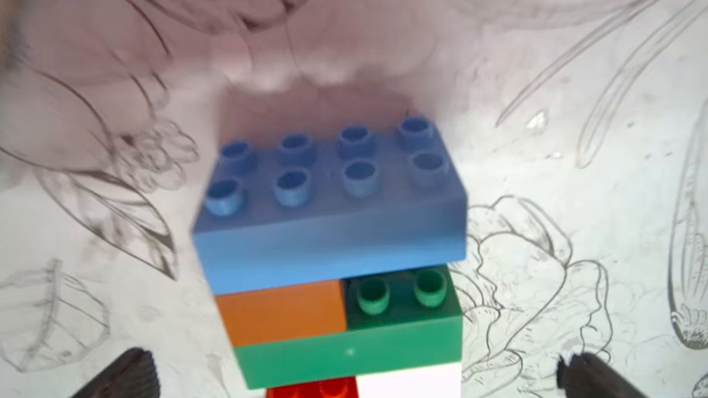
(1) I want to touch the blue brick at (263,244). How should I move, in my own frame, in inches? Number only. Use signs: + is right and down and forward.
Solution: [-0.9, -0.8, 0.7]
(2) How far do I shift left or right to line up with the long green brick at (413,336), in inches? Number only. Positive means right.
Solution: 0.5
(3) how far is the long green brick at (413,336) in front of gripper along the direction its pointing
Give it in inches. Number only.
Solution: 0.8
